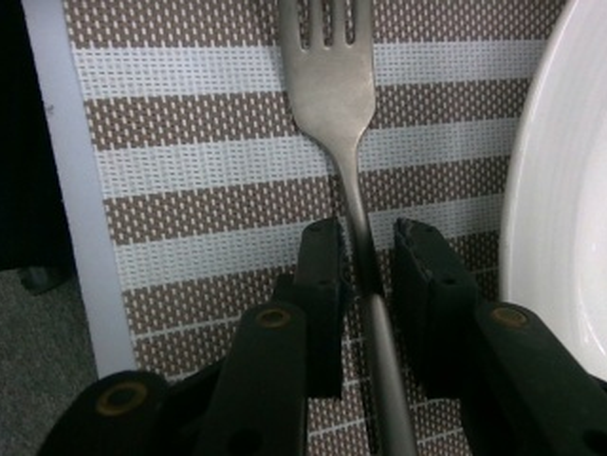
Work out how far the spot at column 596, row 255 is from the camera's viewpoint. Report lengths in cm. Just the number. 12.6
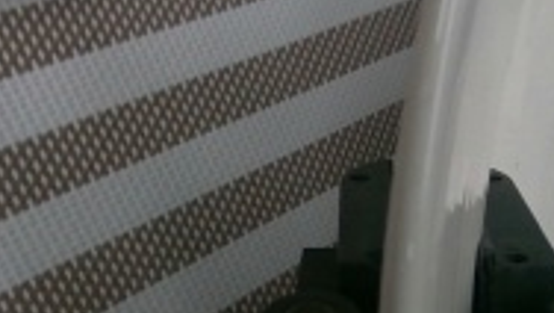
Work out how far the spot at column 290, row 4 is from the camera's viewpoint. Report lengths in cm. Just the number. 14.9
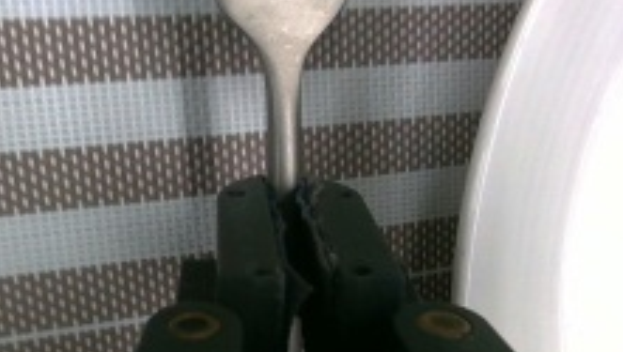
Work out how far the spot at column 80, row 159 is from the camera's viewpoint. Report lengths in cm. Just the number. 10.8
